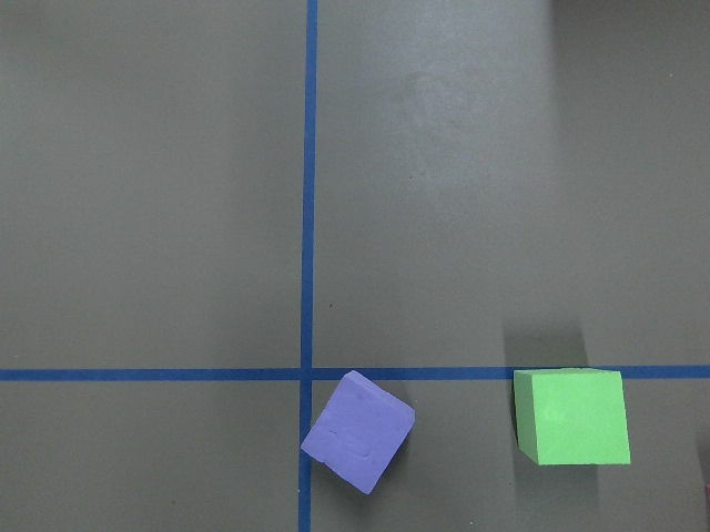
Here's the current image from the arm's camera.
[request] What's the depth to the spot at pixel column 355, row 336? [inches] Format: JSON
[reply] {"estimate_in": 16.8}
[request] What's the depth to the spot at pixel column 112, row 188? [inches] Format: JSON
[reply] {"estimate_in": 18.4}
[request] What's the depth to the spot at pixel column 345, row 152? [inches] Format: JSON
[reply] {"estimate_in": 17.8}
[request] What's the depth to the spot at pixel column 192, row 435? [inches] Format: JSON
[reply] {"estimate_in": 16.9}
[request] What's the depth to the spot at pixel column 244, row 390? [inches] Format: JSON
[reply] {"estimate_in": 16.9}
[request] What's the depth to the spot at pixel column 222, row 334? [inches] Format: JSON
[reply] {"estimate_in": 17.3}
